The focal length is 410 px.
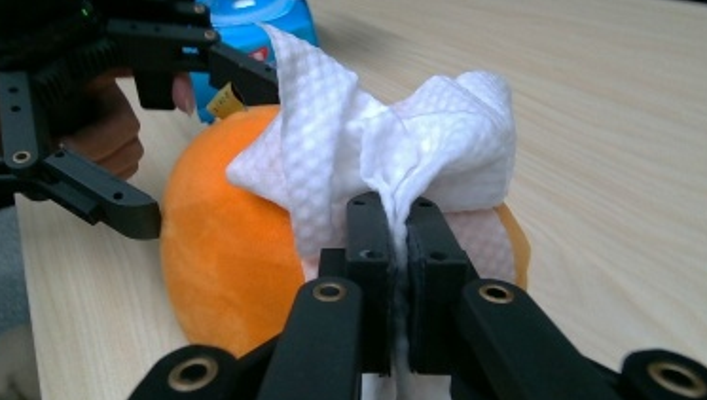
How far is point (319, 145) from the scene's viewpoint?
99 millimetres

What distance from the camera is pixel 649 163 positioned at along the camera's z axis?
257 mm

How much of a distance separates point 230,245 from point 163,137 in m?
0.283

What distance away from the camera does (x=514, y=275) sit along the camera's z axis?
0.415 feet

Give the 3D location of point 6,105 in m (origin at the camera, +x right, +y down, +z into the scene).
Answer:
(-0.127, -0.035, 0.147)

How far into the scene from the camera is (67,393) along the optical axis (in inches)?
7.81

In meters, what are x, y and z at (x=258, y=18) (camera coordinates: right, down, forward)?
(-0.080, -0.154, 0.344)

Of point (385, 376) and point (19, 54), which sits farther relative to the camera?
point (19, 54)

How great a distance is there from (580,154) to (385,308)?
0.810 ft

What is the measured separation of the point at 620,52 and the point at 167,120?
16.02 inches

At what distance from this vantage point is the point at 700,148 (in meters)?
0.261

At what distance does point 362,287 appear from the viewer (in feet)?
0.249

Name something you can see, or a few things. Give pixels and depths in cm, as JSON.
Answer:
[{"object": "bunched wipe", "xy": [438, 129], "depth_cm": 10.7}, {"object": "fruit", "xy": [220, 253], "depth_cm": 11.6}]

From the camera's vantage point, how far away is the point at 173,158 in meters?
0.331

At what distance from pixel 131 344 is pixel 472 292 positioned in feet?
0.681

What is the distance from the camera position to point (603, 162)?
0.867 ft

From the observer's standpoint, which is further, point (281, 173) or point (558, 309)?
point (558, 309)

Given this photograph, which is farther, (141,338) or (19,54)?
(141,338)
